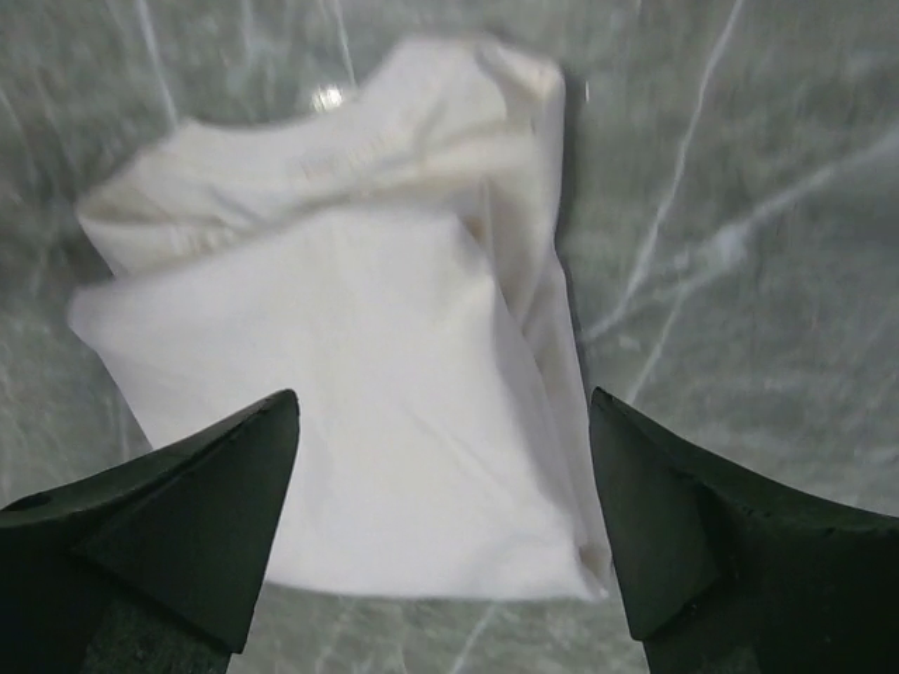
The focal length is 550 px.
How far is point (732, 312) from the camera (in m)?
0.22
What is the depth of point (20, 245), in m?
0.36
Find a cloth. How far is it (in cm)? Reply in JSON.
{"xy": [357, 259], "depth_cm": 23.0}
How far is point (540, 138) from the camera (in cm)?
21.3
